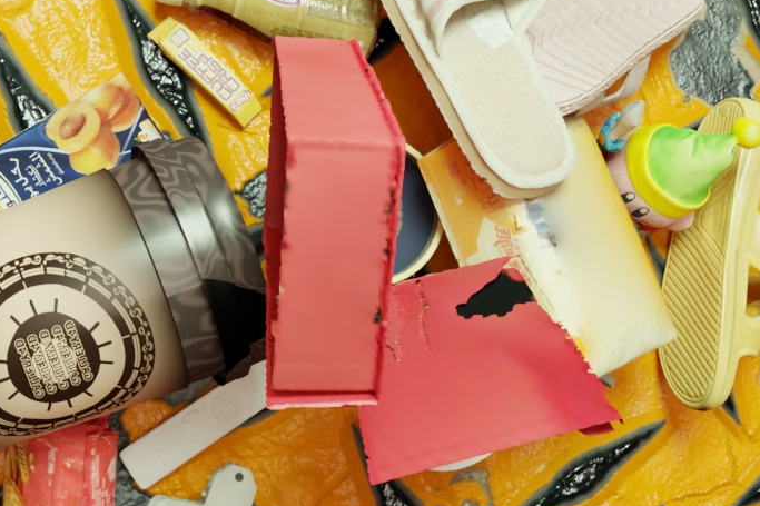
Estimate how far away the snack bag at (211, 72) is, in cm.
77.4
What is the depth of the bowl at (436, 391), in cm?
78.1
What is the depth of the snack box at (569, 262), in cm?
75.9
